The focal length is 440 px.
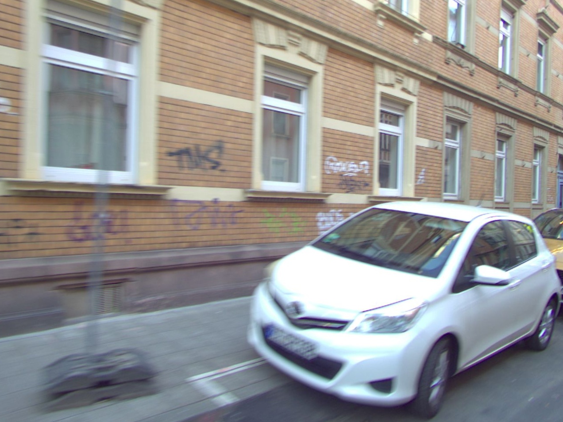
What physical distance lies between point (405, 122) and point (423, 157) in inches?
34.7

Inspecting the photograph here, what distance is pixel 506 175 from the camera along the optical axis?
13.7 m

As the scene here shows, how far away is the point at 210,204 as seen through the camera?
6.04 metres

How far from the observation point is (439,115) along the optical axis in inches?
410

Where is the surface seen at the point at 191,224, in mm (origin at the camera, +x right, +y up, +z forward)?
(-1209, -174, 5832)

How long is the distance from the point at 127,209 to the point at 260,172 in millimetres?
2166

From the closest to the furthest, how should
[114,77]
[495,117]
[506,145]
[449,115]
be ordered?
[114,77] < [449,115] < [495,117] < [506,145]

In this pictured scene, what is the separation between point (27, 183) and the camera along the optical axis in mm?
4341

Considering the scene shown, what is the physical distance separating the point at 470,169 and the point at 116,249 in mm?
9476

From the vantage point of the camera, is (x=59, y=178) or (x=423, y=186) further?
(x=423, y=186)

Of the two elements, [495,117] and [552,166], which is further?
[552,166]

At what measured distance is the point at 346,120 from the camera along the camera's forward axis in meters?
8.01

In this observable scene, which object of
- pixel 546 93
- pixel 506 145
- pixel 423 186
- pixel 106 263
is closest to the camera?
pixel 106 263

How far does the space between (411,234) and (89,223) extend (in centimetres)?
371

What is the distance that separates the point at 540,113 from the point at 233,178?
12.7 metres

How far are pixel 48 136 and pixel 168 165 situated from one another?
143 cm

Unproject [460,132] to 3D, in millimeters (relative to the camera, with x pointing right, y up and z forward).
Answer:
(4596, 1949, 11589)

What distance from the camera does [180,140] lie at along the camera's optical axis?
5.67m

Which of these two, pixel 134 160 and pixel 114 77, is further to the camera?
pixel 134 160

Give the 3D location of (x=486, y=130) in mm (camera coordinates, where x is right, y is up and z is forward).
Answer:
(5523, 2101, 12161)

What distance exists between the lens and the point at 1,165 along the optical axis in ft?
14.0

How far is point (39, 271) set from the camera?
14.6 ft

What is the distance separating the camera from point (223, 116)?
611 centimetres
